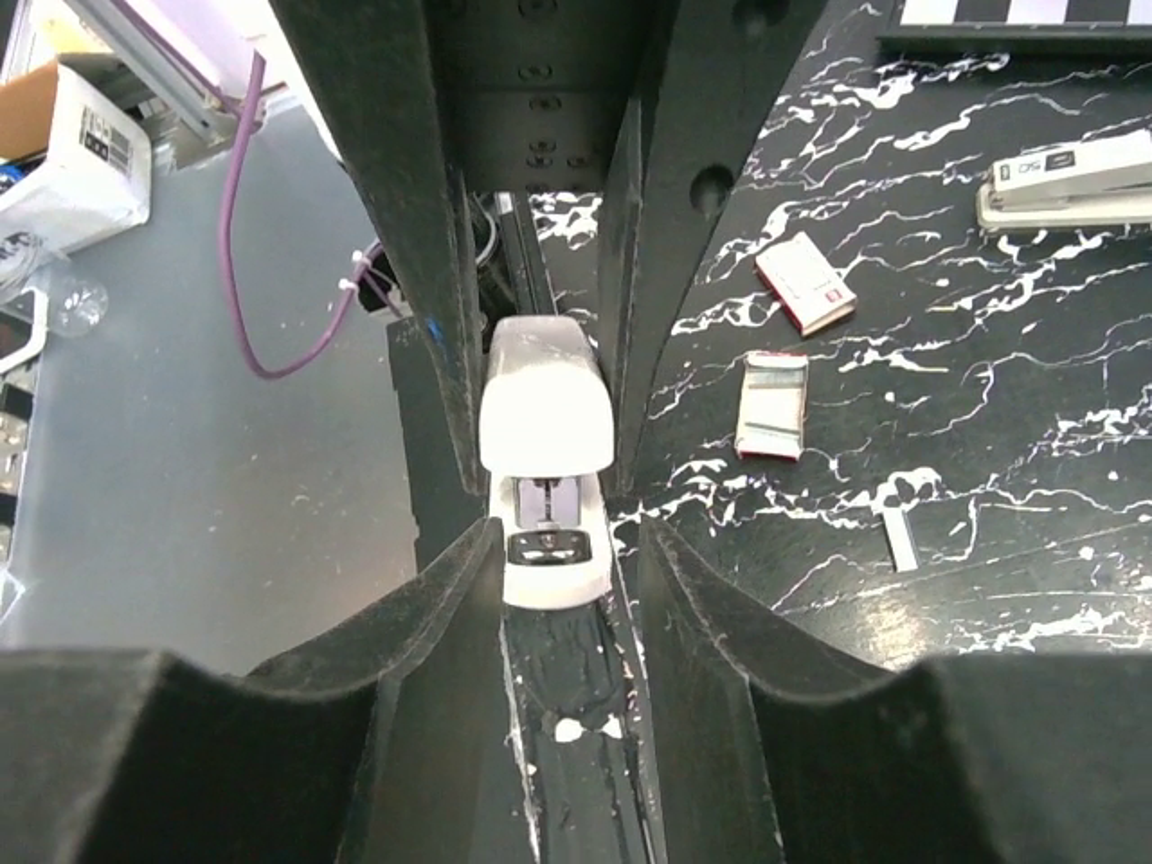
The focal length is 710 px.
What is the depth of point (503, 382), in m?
0.151
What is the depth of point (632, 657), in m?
0.434
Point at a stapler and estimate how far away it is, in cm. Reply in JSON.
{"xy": [1086, 184], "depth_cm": 42.9}
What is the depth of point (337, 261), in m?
0.626
